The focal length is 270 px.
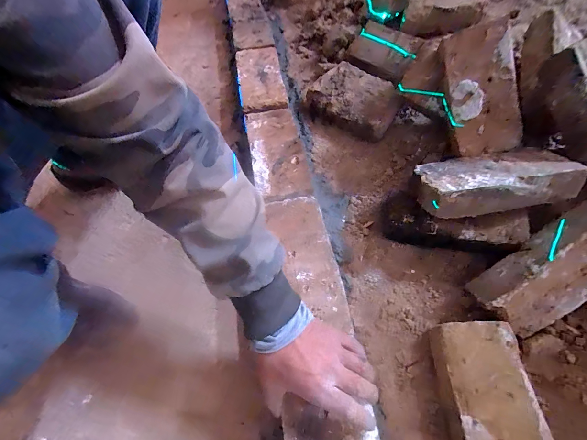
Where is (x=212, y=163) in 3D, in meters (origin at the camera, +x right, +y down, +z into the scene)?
(-0.076, -0.053, 0.257)

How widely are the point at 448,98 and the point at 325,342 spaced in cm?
53.0

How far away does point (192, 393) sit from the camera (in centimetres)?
42.9

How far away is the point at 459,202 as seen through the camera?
441 millimetres

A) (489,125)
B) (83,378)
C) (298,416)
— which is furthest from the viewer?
(489,125)

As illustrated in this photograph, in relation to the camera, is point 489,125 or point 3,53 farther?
point 489,125

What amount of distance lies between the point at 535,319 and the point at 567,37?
1.846 ft

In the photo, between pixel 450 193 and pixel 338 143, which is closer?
pixel 450 193

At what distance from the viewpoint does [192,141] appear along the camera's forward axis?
0.24 metres

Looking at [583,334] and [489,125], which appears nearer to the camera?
[583,334]

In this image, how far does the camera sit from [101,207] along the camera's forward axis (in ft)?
1.98

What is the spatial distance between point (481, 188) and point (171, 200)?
17.70 inches

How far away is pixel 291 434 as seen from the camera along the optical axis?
0.32 metres

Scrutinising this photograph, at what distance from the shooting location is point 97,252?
0.55 metres

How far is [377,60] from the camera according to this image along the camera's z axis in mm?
694

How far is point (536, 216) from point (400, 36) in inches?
19.43

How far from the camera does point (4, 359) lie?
158 millimetres

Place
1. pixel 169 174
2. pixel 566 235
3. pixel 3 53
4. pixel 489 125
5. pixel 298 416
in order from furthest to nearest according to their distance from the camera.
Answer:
1. pixel 489 125
2. pixel 566 235
3. pixel 298 416
4. pixel 169 174
5. pixel 3 53

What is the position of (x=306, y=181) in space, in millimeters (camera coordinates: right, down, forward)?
(25, -73, 515)

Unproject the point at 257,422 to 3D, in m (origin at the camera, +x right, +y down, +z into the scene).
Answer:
(-0.053, 0.298, 0.403)

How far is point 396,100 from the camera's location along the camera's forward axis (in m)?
0.64

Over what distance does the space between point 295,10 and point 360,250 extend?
0.85m

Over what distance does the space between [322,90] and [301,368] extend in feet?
2.02
